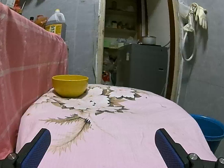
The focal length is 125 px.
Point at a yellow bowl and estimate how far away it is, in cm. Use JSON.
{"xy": [70, 88], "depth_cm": 40.5}
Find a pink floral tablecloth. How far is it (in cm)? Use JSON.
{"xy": [121, 150], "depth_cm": 17.5}
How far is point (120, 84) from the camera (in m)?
1.60
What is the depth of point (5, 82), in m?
0.18
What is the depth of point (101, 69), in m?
0.91
